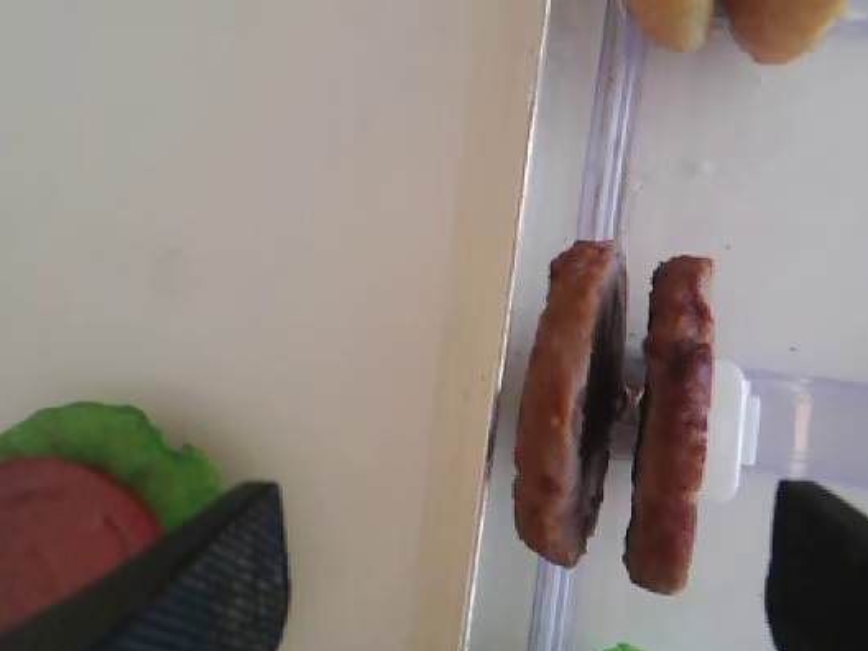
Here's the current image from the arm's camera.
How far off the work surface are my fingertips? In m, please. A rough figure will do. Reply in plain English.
I'd estimate 0.15 metres.
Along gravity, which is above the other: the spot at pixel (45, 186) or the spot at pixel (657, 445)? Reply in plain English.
It's the spot at pixel (657, 445).
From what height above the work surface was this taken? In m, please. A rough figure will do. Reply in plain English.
The camera is at 0.28 metres.
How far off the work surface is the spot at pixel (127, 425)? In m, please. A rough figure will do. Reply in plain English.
Its height is 0.02 metres.
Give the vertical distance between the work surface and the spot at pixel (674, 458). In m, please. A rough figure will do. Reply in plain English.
It's 0.10 metres up.
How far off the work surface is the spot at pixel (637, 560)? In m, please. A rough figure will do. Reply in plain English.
It's 0.08 metres up.
